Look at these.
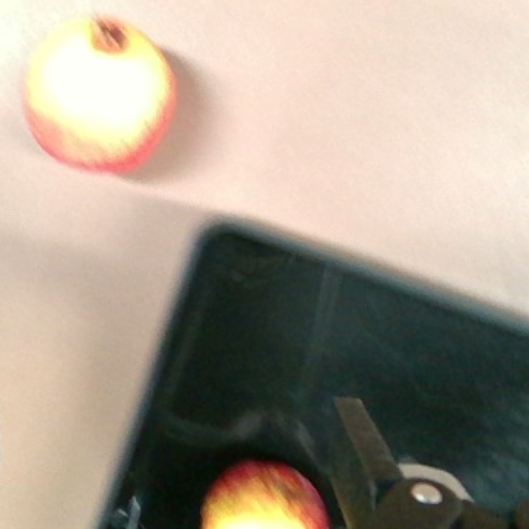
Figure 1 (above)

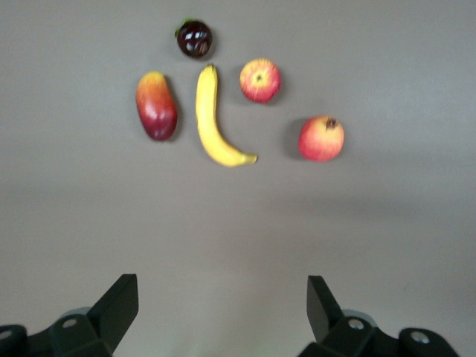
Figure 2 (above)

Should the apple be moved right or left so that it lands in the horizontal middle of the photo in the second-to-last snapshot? right
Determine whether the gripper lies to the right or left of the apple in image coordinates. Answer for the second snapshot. left
